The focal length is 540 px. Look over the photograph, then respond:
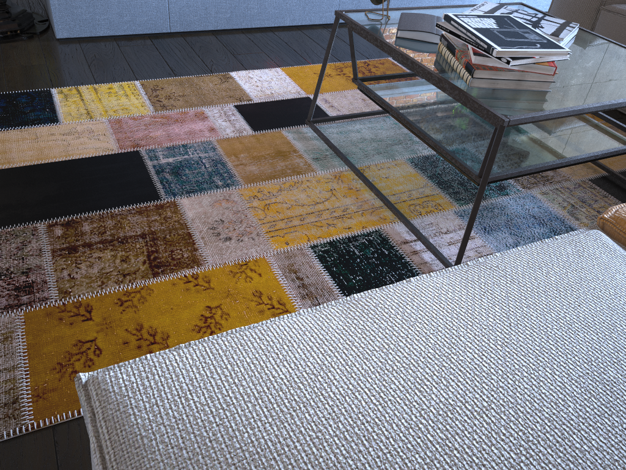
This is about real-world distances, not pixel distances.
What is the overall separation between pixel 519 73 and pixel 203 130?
1.01 meters

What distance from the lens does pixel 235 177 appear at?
5.25 ft

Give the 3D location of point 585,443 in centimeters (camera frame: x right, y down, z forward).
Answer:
(28, 21, 55)

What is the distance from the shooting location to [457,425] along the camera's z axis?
0.56 metres

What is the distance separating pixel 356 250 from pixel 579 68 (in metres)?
0.77

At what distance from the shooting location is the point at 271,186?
158 centimetres

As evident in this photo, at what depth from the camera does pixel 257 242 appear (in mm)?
1372

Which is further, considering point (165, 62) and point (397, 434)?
point (165, 62)

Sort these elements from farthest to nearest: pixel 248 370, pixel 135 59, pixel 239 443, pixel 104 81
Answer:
pixel 135 59, pixel 104 81, pixel 248 370, pixel 239 443

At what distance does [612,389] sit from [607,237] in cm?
41

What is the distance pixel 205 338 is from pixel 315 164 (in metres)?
1.09

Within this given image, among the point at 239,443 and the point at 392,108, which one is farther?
the point at 392,108

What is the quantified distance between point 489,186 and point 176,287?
40.0 inches

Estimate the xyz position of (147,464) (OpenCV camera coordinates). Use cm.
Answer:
(-16, 22, 53)

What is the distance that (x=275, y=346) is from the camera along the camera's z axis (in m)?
0.66

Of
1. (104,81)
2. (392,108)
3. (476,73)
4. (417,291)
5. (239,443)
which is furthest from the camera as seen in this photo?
(104,81)

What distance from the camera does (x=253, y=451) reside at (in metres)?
0.54

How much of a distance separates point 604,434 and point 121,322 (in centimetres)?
90

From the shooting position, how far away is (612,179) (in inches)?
71.3

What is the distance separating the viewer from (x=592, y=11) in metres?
2.31

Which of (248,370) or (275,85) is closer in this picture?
(248,370)

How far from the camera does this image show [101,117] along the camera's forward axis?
1.81 metres

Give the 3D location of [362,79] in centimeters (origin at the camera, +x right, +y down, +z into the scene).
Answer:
(16, -51, 174)
